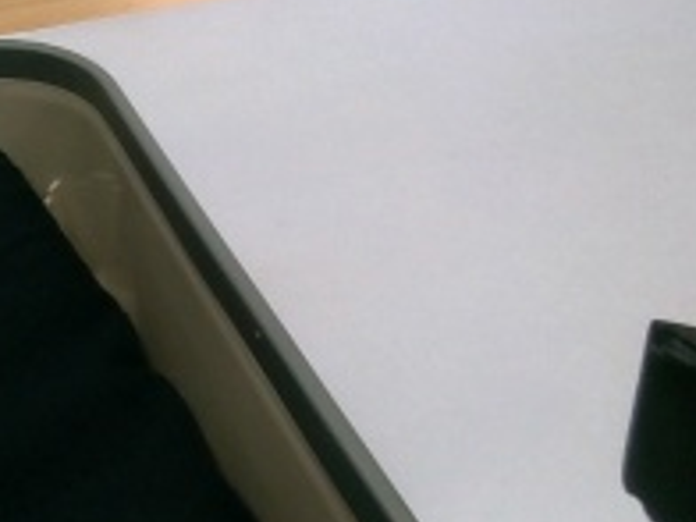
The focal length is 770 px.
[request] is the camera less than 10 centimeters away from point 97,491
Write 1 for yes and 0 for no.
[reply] 0
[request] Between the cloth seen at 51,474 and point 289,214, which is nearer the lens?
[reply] cloth seen at 51,474
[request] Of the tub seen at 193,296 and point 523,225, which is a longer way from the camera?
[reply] point 523,225
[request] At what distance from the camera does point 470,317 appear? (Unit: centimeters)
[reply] 30.2
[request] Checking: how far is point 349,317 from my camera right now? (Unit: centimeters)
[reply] 29.0
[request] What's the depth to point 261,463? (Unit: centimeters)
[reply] 17.4
